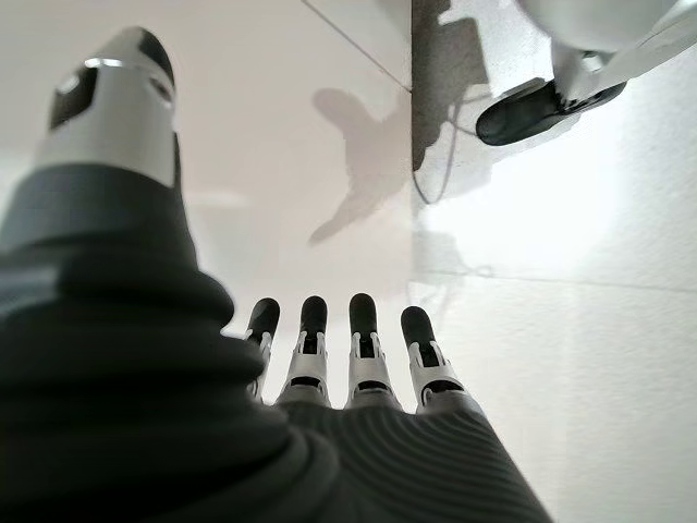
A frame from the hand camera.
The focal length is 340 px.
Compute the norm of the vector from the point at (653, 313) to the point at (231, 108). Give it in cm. 62.7 centimeters
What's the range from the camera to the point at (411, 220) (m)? 0.597 meters
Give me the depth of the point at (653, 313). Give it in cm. 49.6 centimeters
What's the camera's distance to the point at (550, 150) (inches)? 20.0 inches
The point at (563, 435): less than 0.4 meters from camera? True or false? false
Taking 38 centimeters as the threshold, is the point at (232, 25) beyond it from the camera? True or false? false
